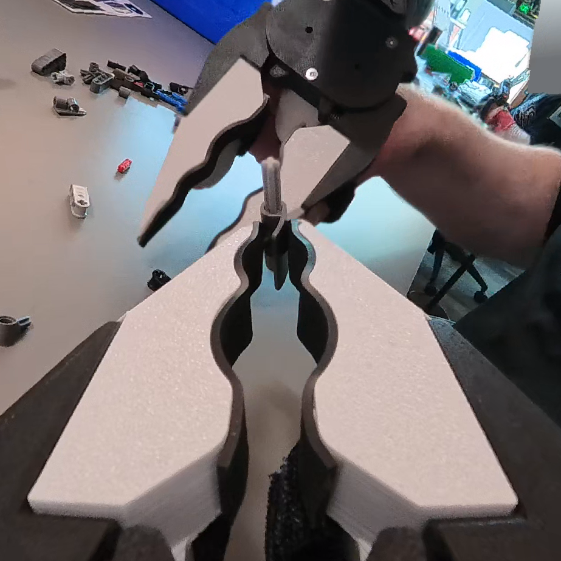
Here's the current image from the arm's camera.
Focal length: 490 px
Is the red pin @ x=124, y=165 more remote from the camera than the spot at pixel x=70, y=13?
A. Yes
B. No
B.
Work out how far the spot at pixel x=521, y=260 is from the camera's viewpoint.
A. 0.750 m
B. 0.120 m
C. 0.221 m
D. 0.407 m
D.
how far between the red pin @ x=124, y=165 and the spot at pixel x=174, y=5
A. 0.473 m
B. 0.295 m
A.
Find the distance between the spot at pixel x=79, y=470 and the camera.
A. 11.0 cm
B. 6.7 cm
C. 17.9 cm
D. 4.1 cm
B.
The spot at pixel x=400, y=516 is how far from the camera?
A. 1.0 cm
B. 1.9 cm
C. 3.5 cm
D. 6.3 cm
D.
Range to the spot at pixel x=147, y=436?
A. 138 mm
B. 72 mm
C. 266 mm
B.
